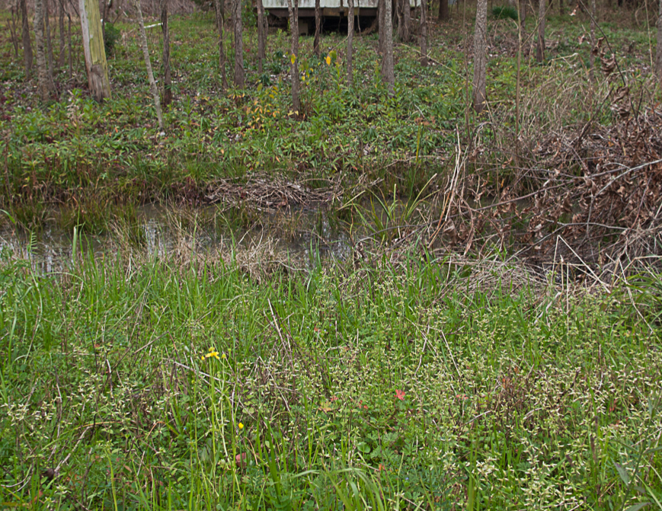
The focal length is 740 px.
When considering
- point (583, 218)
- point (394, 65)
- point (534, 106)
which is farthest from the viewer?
point (394, 65)

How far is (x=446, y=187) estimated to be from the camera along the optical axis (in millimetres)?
4939

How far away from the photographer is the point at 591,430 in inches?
85.8

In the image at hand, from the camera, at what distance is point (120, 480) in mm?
2145

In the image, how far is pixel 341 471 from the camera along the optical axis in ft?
6.70

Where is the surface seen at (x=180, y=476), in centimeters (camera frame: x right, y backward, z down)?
(-42, -218, 62)

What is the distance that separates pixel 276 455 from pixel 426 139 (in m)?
4.89

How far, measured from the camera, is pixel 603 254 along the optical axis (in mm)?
3834

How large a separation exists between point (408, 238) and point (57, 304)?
2.04 m

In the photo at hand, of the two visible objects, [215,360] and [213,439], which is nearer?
[213,439]

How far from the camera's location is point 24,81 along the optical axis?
10.1m

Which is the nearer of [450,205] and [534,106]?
[450,205]

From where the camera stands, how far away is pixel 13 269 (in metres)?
4.13

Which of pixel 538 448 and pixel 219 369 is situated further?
pixel 219 369

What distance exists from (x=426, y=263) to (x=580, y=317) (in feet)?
3.66

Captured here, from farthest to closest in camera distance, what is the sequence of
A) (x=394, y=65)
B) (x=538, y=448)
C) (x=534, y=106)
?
(x=394, y=65), (x=534, y=106), (x=538, y=448)

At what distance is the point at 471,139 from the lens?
228 inches

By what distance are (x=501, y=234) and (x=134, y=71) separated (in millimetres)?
7568

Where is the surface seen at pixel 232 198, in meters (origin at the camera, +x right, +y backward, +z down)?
(-0.82, -6.28, -0.49)

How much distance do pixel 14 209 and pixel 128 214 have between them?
0.94 m

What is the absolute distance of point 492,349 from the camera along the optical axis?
2.90 meters

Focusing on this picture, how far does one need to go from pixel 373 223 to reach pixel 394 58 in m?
5.16

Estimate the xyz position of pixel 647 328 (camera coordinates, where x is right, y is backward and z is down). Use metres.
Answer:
(1.33, -3.12, 0.30)
